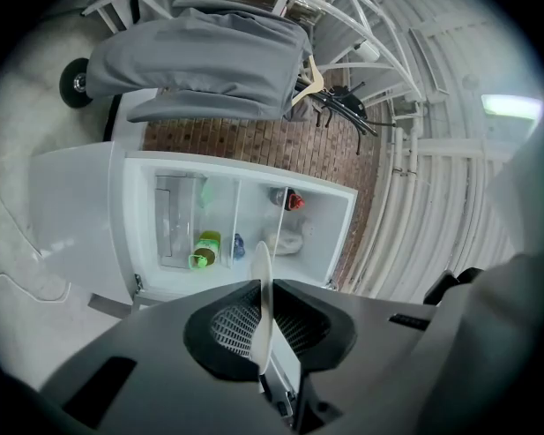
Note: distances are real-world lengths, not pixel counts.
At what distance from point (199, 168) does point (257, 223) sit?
0.574 metres

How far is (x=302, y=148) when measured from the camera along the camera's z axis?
951 millimetres

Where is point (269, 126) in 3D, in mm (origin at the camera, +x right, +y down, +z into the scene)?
(-15, -652, 841)

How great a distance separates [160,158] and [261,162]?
2.284 ft

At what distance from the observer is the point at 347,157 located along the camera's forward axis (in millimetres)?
1098

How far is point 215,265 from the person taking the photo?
58.3 centimetres

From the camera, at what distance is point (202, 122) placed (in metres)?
0.705

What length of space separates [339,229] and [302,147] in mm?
727

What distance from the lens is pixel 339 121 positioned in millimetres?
983

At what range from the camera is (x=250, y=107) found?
389mm

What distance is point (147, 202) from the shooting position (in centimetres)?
35.0

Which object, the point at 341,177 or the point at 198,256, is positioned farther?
the point at 341,177

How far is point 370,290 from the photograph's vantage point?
1.283m

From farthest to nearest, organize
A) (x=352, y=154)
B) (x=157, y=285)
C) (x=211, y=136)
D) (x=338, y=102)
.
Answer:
(x=352, y=154) > (x=211, y=136) > (x=338, y=102) > (x=157, y=285)

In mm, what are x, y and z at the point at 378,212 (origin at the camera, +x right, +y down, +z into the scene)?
(1161, -54, 1233)

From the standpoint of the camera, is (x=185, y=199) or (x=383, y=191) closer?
(x=185, y=199)

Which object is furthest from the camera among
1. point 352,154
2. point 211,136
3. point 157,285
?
point 352,154

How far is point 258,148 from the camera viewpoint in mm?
861

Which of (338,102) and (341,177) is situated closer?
(338,102)

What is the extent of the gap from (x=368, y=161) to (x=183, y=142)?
1708 millimetres

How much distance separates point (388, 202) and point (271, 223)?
1256 millimetres

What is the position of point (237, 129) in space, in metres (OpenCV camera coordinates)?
(-0.231, -0.602, 0.787)

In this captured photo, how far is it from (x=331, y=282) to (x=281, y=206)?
44.7cm
